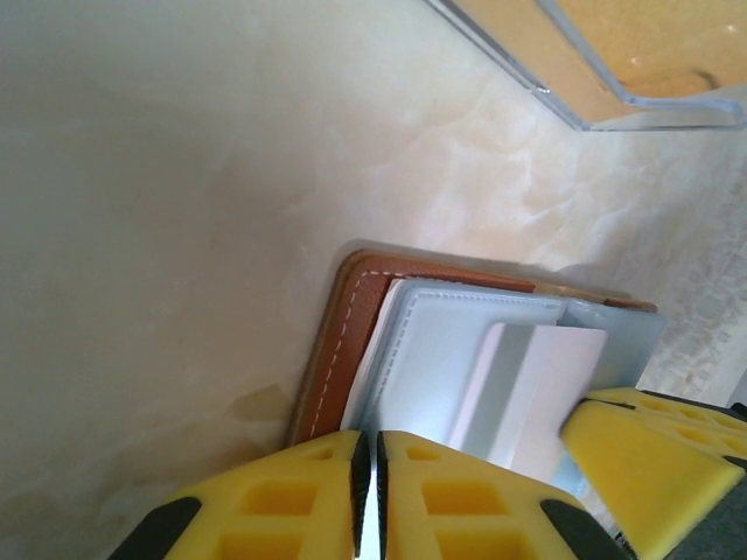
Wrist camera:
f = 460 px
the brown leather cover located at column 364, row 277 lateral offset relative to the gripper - left: 1mm
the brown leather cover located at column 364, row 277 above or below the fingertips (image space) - above
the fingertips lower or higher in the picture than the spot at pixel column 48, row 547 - higher
